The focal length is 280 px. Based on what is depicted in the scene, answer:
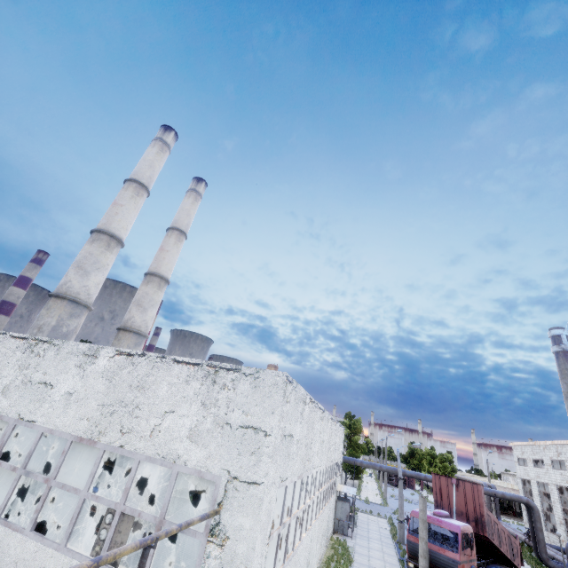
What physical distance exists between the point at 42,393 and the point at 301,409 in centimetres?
908

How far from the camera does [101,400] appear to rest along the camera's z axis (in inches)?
362

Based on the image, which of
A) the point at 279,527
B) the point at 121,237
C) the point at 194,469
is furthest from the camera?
the point at 121,237

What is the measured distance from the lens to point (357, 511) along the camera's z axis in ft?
107

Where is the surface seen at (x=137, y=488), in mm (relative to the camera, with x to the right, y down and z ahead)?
(-6570, 9150, 12703)

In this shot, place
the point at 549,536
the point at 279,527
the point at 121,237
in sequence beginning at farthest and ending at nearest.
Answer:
the point at 549,536
the point at 121,237
the point at 279,527

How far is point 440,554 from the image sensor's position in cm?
1538

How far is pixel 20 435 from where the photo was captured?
17672mm

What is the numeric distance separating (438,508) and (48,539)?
877 inches

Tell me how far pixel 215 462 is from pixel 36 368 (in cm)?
808

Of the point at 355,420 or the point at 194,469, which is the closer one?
the point at 194,469

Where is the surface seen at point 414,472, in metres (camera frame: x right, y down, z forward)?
(12.68, 18.40, 27.70)

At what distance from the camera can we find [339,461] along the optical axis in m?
26.3

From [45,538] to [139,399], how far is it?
13.0 feet

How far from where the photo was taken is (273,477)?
24.5 ft

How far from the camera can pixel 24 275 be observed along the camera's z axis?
7625cm

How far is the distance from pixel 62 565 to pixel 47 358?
6398 mm

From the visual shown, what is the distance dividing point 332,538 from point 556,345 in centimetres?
2435

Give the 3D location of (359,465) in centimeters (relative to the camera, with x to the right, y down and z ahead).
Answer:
(776, 1855, 2903)

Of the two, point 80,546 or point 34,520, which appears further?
point 80,546

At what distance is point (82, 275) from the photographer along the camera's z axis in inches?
869

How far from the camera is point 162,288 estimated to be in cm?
3008

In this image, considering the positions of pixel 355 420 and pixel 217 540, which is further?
pixel 355 420
